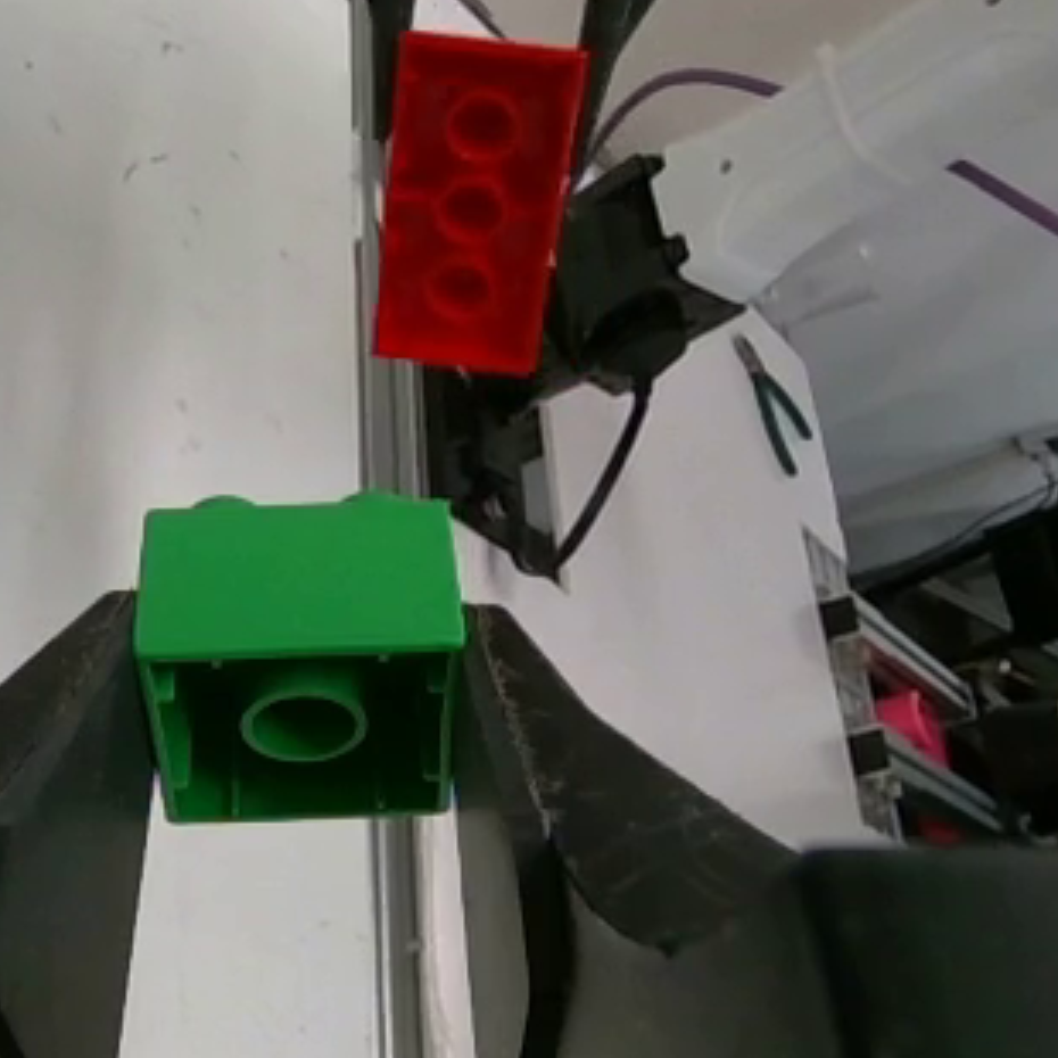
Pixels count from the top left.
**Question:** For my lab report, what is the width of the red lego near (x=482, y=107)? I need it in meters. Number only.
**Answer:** 0.030

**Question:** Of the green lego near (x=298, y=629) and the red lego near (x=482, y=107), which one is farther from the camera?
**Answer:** red lego

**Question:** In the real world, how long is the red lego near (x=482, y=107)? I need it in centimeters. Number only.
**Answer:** 5.5

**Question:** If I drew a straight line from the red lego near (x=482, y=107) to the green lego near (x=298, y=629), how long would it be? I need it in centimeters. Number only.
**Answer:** 13.4

